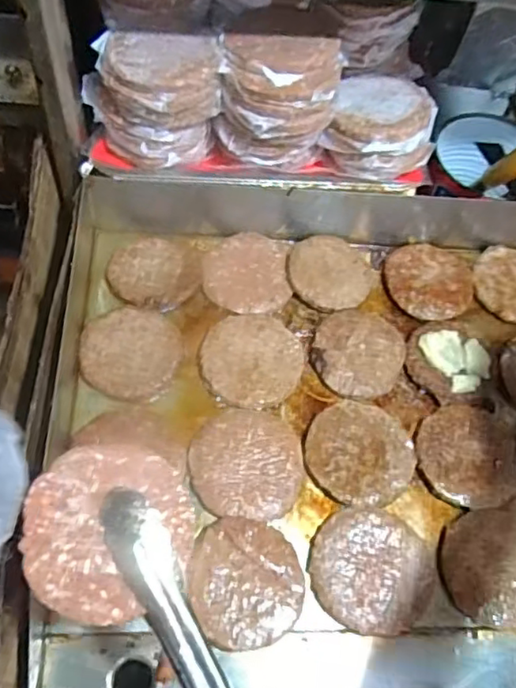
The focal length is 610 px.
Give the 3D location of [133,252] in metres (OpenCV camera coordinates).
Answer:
(-0.128, -0.094, 0.637)

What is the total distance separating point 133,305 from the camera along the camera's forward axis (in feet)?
1.991

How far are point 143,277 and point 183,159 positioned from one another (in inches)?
4.84

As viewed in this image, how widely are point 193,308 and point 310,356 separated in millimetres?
131

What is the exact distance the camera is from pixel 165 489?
1.266ft

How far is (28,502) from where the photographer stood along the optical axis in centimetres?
37.5

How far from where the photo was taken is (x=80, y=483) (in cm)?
38.1

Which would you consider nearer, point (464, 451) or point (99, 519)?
point (99, 519)

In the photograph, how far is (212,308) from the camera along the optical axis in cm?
62.8

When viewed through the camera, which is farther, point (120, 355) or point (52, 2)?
point (120, 355)

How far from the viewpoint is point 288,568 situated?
500 mm

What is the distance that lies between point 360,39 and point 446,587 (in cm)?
51.5

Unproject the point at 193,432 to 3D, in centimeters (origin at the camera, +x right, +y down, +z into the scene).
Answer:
(-5.8, 8.0, 55.7)

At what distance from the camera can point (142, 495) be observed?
38.4cm

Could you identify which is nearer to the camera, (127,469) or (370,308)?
(127,469)

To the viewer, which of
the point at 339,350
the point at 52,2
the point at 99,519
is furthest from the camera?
the point at 339,350

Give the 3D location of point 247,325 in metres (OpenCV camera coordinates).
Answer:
(-0.010, -0.018, 0.609)

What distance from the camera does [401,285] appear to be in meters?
0.656

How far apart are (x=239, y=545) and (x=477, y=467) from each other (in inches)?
8.98

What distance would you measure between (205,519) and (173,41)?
424mm

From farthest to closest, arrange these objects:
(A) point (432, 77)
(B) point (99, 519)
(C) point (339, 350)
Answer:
(A) point (432, 77)
(C) point (339, 350)
(B) point (99, 519)

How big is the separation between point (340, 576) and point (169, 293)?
312 millimetres

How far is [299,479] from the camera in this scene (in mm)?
542
